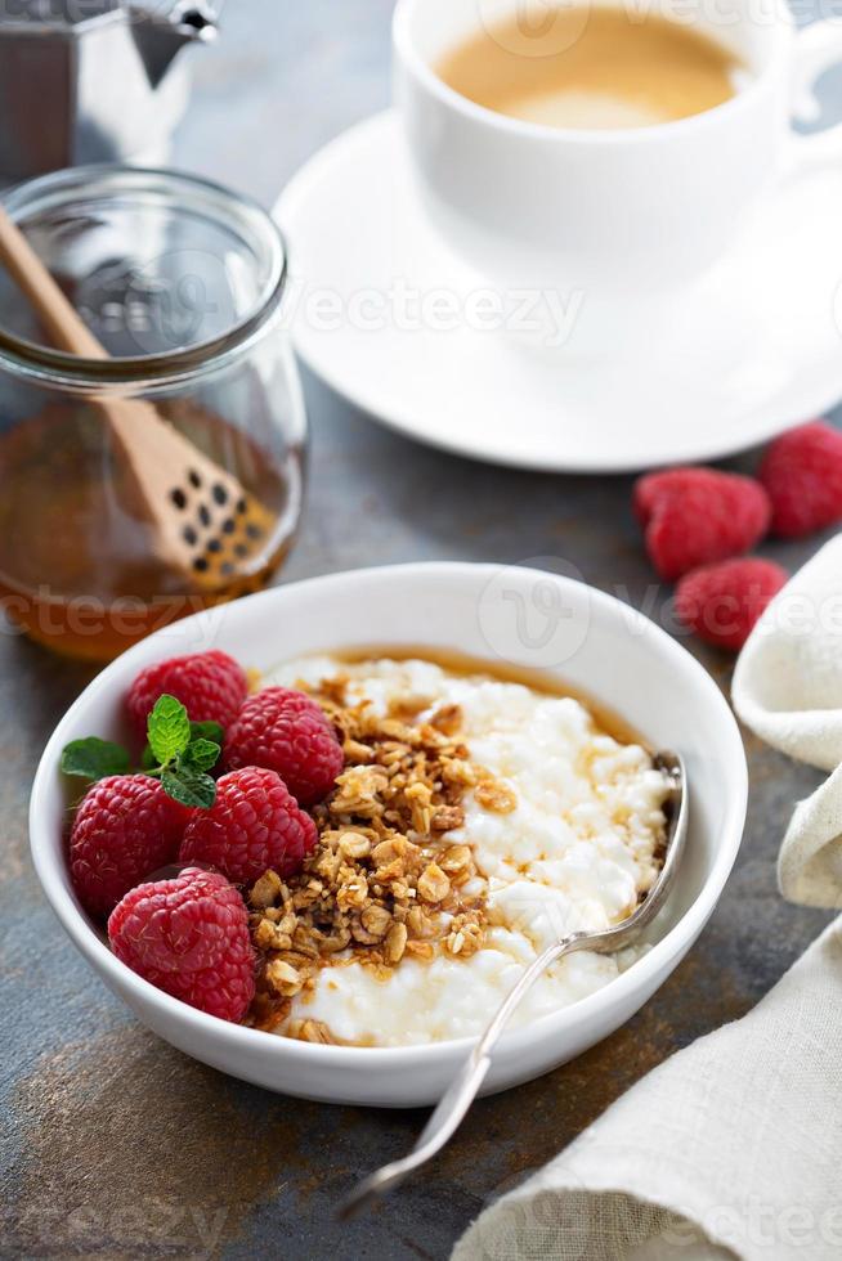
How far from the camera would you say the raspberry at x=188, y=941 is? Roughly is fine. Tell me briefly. 37 cm, roughly.
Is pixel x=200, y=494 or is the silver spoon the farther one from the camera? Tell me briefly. pixel x=200, y=494
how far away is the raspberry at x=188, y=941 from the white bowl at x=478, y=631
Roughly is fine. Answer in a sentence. It's about 11 cm.
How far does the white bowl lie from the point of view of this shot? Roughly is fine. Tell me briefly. Approximately 45 cm.
